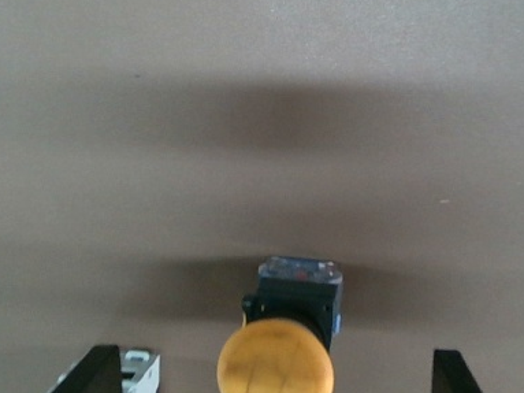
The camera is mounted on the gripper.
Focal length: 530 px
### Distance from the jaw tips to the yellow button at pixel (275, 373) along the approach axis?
0.7 cm.

